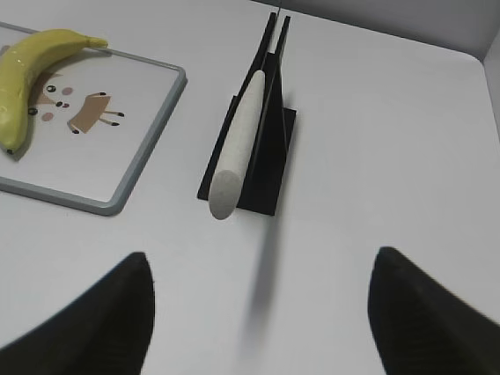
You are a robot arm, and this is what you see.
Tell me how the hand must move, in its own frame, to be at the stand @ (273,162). Right by 15 mm, then down by 84 mm, then forward by 330 mm.
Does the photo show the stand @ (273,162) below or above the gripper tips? Above.
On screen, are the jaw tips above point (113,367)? Yep.
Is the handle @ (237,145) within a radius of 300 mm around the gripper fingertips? Yep.
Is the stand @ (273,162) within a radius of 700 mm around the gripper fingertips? Yep.
